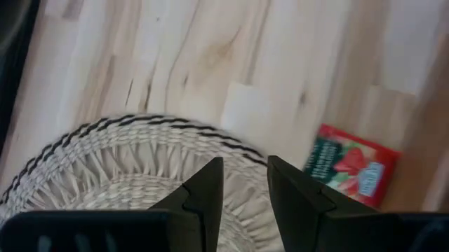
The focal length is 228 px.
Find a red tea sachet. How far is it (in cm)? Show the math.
Position in the image: (352, 166)
Edge pixels: (312, 150), (389, 181)
Apparent size = √((389 - 312)² + (181 - 150)²) = 83 px
True size ≈ 7.4 cm
Depth = focal length × true size / apparent size = 228 × 7.4 / 83 = 20.3 cm
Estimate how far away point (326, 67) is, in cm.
21.5
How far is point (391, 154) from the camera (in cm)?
20.7
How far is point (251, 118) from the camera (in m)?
0.22
